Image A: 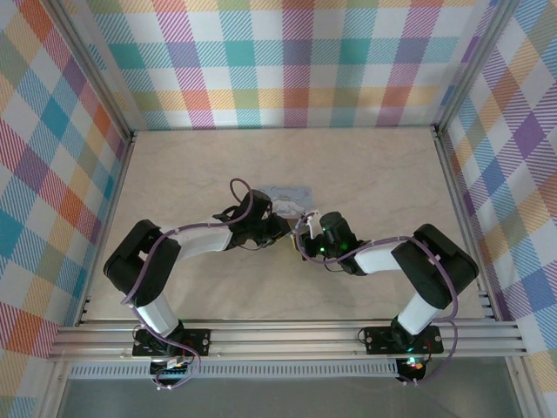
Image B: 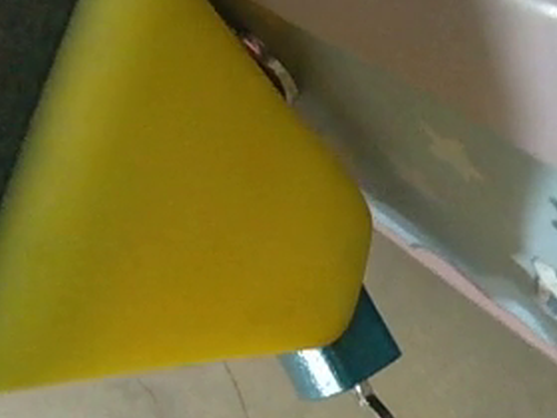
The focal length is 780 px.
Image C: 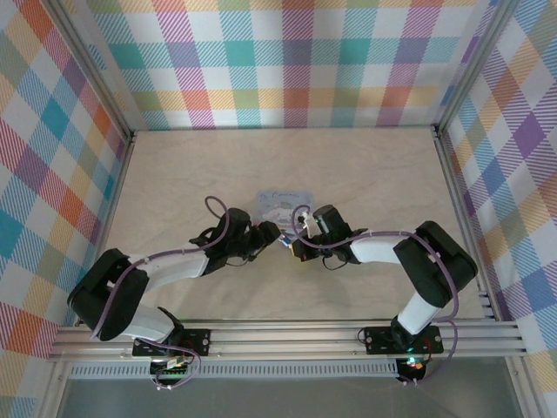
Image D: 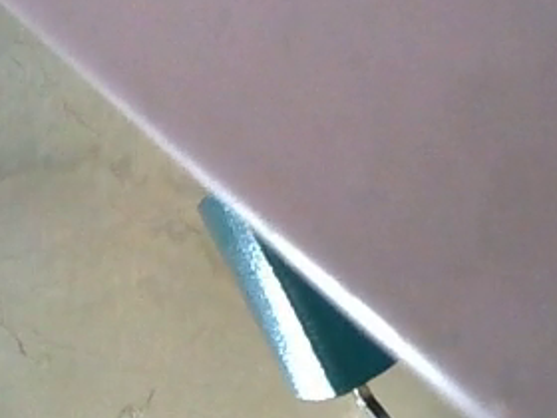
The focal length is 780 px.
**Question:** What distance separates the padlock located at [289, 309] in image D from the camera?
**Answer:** Somewhere near 84 mm.

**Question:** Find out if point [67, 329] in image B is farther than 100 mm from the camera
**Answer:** No

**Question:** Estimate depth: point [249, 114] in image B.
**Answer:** Roughly 69 mm.

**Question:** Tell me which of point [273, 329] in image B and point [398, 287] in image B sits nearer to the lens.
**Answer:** Looks like point [273, 329] in image B.

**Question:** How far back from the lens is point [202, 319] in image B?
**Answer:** Approximately 67 mm.

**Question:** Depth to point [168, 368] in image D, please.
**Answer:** That's 147 mm.

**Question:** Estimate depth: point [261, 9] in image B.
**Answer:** Estimated at 79 mm.

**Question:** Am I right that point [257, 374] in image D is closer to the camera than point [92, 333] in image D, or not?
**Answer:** Yes

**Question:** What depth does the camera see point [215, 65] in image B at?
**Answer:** 65 mm from the camera.

